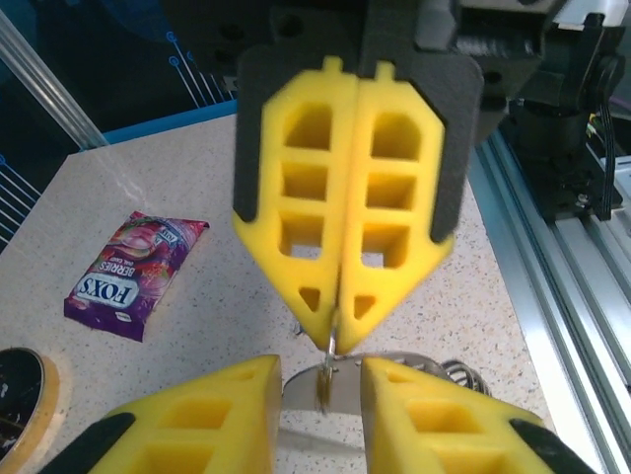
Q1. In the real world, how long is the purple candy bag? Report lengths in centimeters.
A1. 15.1

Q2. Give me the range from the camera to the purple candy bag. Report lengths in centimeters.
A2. 44.0

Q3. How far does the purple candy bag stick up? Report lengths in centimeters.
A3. 3.5

